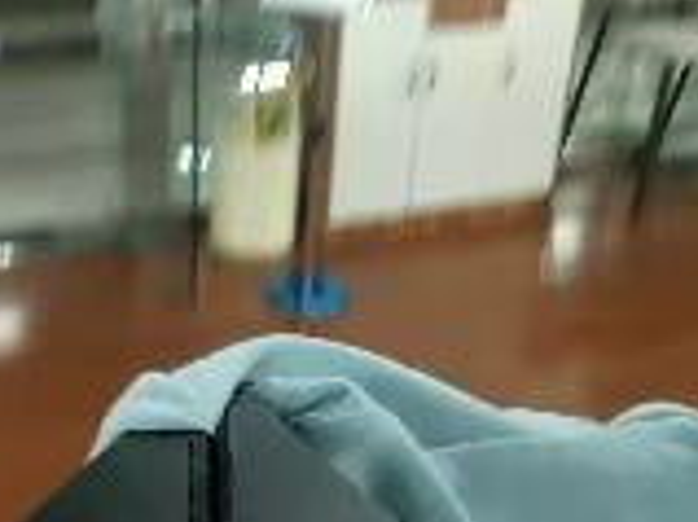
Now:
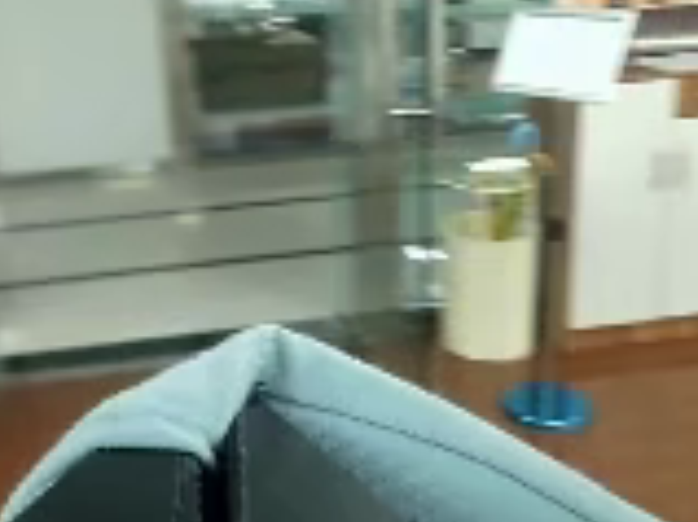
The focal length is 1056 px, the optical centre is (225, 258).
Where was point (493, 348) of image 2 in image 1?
[258, 244]
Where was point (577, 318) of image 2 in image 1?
[335, 212]
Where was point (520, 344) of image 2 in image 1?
[283, 239]
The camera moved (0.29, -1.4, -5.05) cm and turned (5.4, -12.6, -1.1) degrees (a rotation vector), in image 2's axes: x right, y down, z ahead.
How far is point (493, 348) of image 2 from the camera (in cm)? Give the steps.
In image 1: (258, 244)
Lens distortion: small
Without the rotation = (258, 244) rotated by (-5.4, 12.6, 1.1) degrees = (496, 348)
Parallax in x = 496 - 493 = 3 px, too small to triangulate
Depth ≈ 307.8 cm
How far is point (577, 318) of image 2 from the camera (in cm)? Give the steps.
In image 1: (335, 212)
Lens distortion: small
Without the rotation = (335, 212) rotated by (-5.4, 12.6, 1.1) degrees = (579, 317)
Parallax in x = 579 - 577 = 2 px, too small to triangulate
Depth ≈ 319.6 cm
